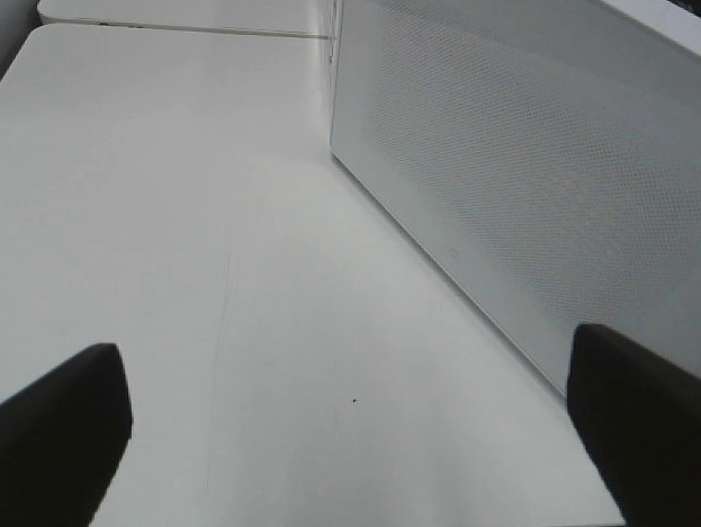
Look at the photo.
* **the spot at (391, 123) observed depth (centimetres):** 41
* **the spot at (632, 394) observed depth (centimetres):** 10
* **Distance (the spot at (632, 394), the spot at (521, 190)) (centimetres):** 24
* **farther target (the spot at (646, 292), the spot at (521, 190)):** spot at (521, 190)
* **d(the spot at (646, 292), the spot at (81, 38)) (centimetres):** 61
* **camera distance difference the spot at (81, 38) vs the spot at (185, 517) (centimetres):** 30
